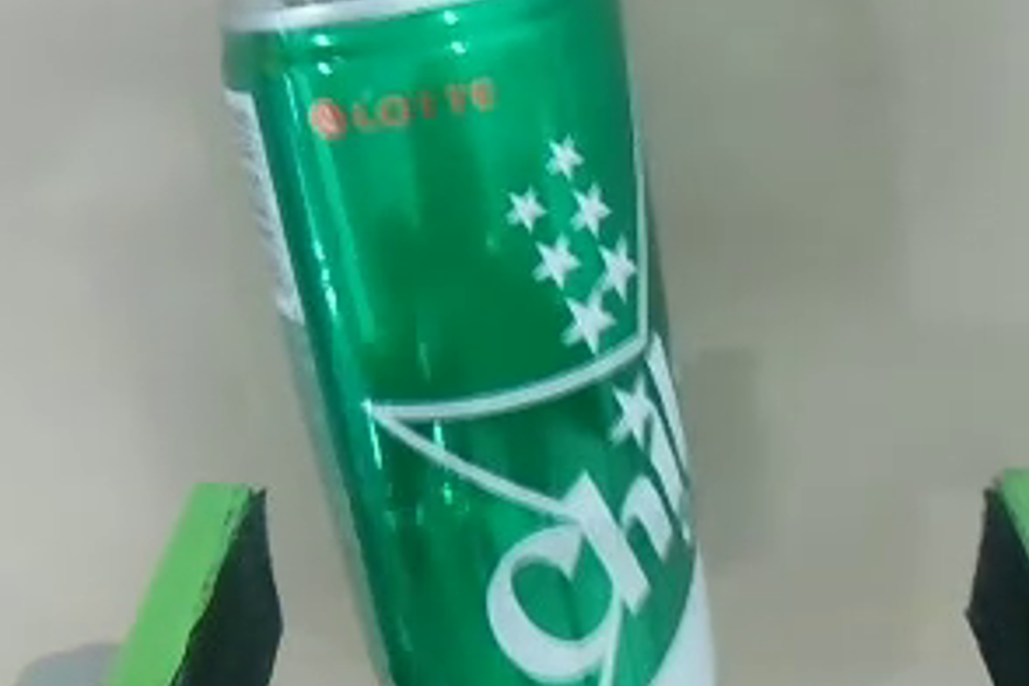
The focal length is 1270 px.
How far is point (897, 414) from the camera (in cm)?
19.9
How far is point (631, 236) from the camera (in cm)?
15.7
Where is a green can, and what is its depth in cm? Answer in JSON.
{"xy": [470, 362], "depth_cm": 15.0}
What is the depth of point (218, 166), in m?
0.19
